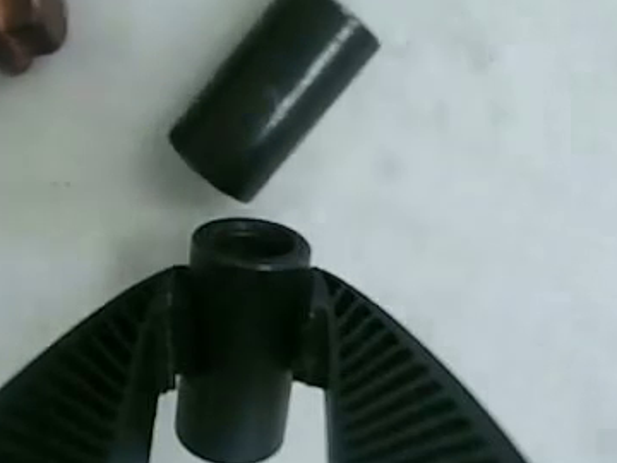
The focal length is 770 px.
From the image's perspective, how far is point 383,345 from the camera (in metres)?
0.111

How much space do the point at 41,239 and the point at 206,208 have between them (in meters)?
0.031

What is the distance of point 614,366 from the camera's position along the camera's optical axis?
155 millimetres

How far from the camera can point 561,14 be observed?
13.4 cm

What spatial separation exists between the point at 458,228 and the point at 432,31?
0.119 ft

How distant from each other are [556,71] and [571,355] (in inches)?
2.16

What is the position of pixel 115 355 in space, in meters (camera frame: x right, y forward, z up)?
(-0.026, 0.106, -0.017)

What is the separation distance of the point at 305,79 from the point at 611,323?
3.09 inches

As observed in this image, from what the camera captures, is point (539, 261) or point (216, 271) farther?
point (539, 261)

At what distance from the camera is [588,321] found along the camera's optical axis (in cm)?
15.2

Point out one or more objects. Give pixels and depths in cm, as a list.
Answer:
- black sleeve [242, 362]: 11.9 cm

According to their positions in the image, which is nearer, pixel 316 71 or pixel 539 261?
pixel 316 71

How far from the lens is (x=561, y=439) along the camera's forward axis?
160mm

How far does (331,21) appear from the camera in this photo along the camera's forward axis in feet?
0.380

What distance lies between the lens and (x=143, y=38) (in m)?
0.130

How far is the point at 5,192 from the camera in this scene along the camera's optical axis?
13.6 centimetres

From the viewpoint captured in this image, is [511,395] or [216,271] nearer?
[216,271]

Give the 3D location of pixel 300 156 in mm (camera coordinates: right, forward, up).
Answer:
(-1, 138, 13)
